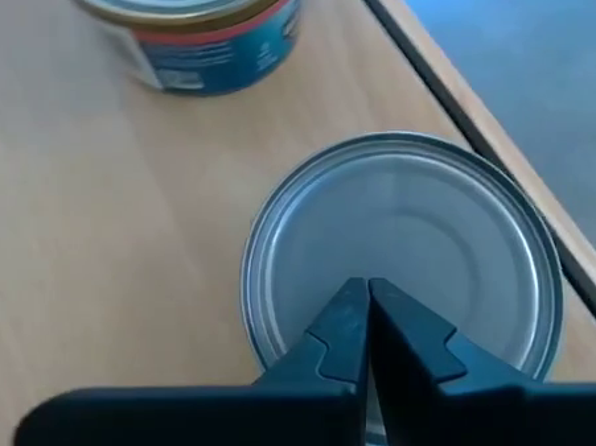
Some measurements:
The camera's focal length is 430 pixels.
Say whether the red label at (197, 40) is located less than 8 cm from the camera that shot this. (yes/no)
No

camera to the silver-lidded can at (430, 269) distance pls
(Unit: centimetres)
~12.6 cm

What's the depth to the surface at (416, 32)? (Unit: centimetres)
~18.1 cm

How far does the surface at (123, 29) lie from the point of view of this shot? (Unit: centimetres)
~13.8 cm

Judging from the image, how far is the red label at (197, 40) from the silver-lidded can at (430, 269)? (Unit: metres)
~0.103 m

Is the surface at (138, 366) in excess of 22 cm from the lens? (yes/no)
No

